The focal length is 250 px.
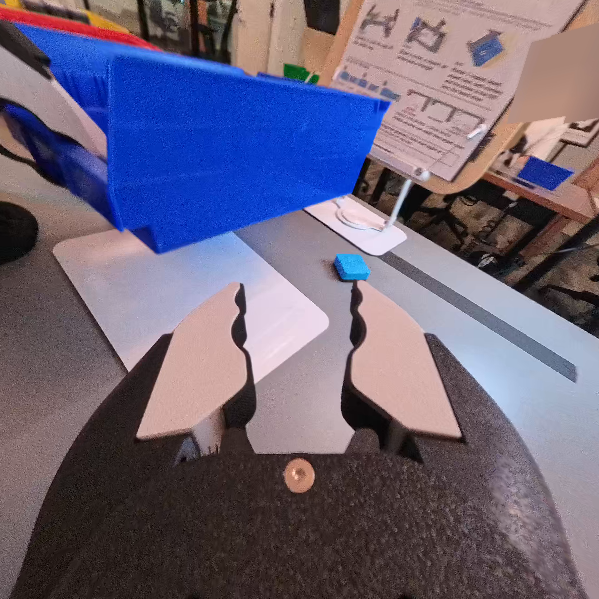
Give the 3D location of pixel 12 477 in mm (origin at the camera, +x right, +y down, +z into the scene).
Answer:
(-207, 128, 181)

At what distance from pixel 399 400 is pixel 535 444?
1.217 ft

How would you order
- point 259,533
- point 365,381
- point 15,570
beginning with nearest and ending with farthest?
point 259,533 < point 365,381 < point 15,570

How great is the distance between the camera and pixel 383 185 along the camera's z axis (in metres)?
2.001

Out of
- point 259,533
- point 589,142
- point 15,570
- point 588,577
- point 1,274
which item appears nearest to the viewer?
point 259,533

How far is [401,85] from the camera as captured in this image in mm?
399

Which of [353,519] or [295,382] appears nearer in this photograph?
[353,519]

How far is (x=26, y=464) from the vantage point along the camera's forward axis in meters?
0.187

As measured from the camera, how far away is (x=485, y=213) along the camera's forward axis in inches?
123.95

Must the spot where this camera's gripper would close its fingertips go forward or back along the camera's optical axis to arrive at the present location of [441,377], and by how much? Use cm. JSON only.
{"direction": "back", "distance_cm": 7.0}

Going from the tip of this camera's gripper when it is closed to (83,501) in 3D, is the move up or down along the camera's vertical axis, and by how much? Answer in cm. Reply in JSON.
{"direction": "down", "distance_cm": 4.8}

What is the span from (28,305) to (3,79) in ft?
0.725

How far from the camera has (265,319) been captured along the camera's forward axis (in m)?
0.328

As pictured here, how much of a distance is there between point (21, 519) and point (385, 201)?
2812 mm

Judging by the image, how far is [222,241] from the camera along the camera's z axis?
1.367ft

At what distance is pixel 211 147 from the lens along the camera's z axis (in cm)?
15.2

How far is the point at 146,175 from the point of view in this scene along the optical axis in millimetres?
134

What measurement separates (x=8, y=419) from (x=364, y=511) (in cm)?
29.8

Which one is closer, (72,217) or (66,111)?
(66,111)

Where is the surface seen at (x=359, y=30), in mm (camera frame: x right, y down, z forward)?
(99, -445, 416)

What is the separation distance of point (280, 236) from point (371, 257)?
0.597 feet

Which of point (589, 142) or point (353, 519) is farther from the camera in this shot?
point (589, 142)

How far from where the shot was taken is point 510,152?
1.518 meters

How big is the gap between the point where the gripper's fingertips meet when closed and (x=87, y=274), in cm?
31.3

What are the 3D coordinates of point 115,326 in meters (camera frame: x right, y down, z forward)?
(-0.201, 0.030, 0.275)

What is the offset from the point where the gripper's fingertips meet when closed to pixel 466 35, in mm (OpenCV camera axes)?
(230, -354, 201)

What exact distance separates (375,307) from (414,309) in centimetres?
35.1
